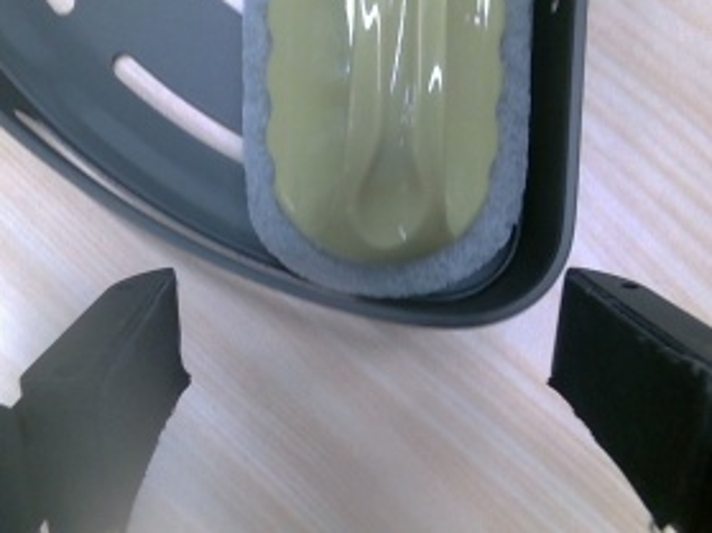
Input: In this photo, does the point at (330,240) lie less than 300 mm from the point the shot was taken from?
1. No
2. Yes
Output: 2.
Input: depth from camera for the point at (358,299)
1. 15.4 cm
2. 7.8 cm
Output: 1.
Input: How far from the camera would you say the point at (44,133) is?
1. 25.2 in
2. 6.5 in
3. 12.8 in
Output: 2.
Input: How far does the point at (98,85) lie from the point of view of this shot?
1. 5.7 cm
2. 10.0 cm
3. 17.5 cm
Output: 3.
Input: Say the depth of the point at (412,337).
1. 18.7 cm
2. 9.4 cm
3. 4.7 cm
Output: 1.
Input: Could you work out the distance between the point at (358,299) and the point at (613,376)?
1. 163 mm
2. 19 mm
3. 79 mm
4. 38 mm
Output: 3.
